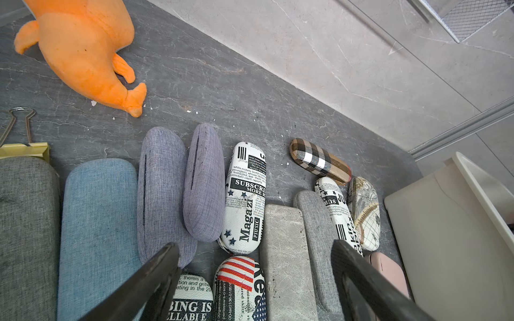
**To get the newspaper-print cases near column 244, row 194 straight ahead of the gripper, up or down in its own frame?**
down

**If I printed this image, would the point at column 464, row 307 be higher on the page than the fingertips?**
no

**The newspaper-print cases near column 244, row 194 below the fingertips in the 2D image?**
no

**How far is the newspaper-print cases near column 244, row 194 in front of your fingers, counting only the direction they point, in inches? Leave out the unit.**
5.6

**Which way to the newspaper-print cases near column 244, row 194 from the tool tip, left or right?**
left

